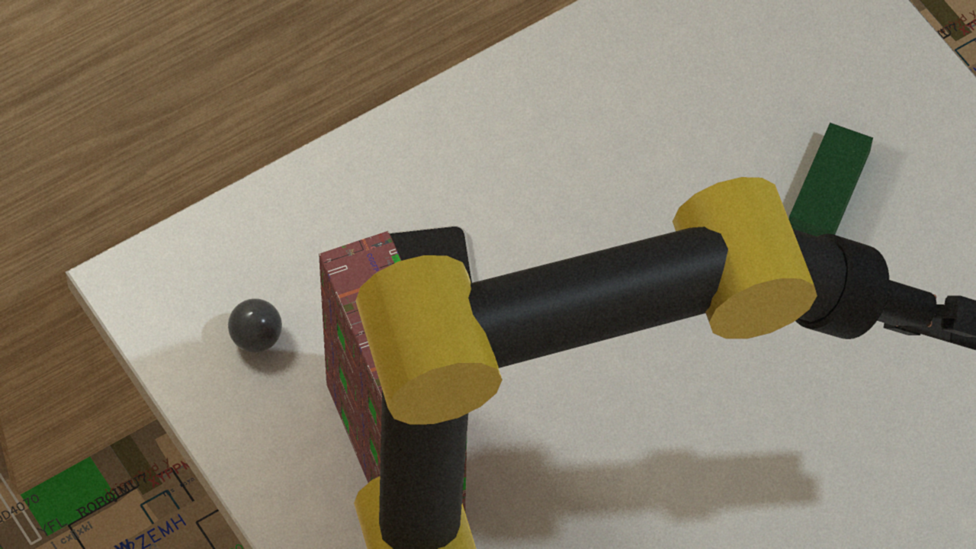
depth at the block at x=830, y=181: 275 cm.
depth reading for the ball at x=255, y=325: 265 cm.
pixel x=592, y=286 range from camera: 218 cm.
line length the ball at x=255, y=325 to the block at x=830, y=181: 51 cm.
pixel x=449, y=390 z-depth: 214 cm.
pixel x=303, y=245 compared to pixel x=436, y=481, nearer: Pixel x=436, y=481.
pixel x=449, y=390 to pixel x=436, y=481 straight line: 16 cm.
depth of pixel x=263, y=22: 310 cm.
